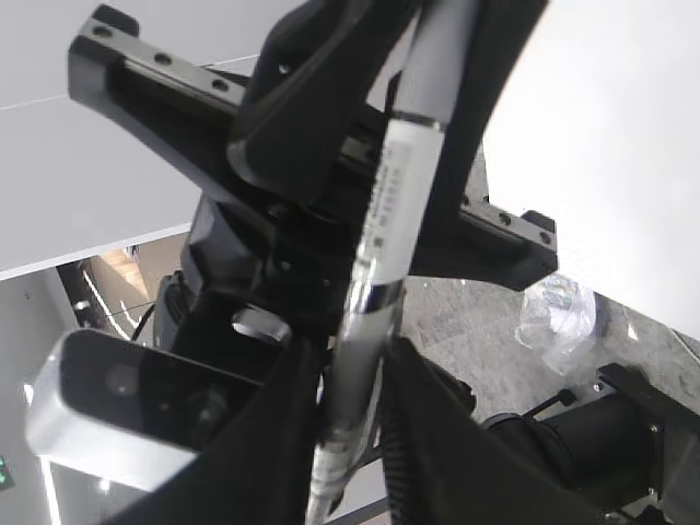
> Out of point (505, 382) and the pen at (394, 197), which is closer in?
The pen at (394, 197).
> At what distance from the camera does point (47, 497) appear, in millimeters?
2810 millimeters.
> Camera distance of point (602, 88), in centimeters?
38.4 centimeters.
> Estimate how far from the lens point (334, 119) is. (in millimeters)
126 millimeters.
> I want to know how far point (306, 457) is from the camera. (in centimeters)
9.3 centimeters.
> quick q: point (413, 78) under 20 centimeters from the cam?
Yes.
